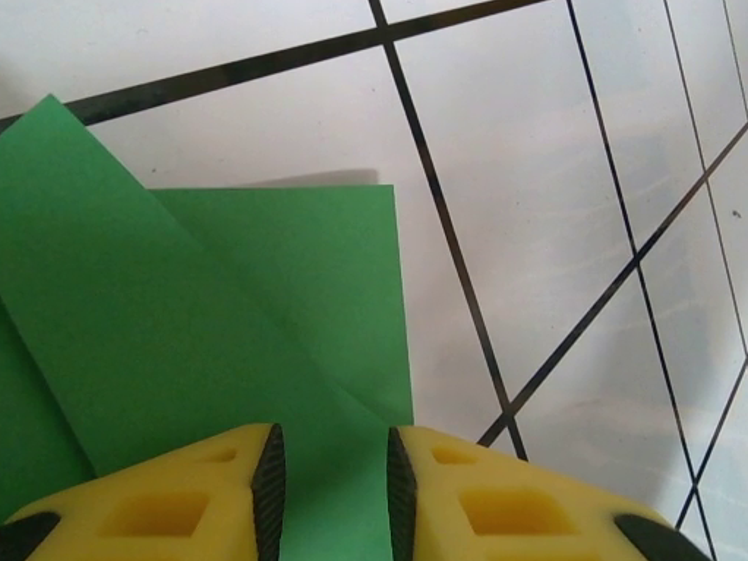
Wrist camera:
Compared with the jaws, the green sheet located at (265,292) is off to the left.
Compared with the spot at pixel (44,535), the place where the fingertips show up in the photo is higher.
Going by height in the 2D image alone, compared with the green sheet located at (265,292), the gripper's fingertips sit lower.
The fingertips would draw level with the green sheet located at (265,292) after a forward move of 0.019 metres.
